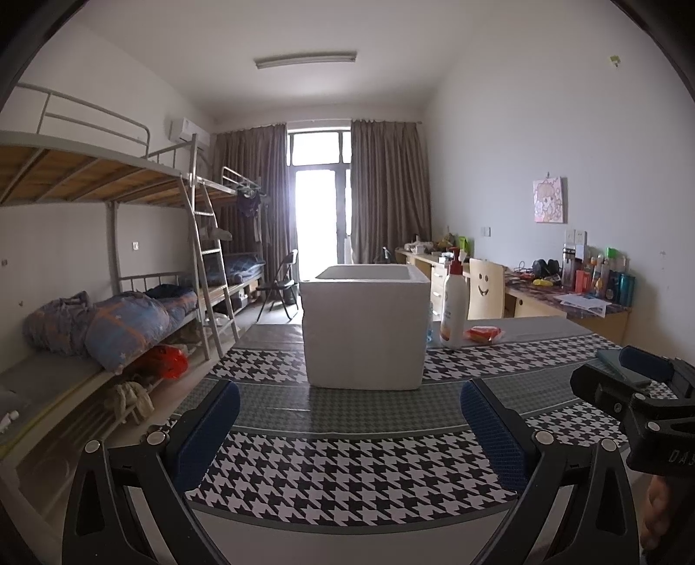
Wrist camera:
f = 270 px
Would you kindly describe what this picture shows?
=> The picture shows a dormitory-style room with metal bunk beds on the left, desks along the right wall, and a patterned table in the foreground holding a white box and a pump bottle, with gripper jaws visible at the lower edge.
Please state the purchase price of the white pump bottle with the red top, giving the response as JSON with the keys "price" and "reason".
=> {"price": null, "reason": "The price cannot be determined from the photograph."}
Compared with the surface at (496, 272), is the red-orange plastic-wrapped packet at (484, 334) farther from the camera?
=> No.
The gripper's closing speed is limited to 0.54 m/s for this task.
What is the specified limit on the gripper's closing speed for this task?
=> The gripper's closing speed is limited to 0.54 m/s.
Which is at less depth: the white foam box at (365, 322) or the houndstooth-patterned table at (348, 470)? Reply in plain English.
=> The houndstooth-patterned table is closer to the camera.
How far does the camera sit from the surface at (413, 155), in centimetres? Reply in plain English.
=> The depth is 354.3 centimetres.
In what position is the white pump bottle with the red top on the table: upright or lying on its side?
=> Standing upright.
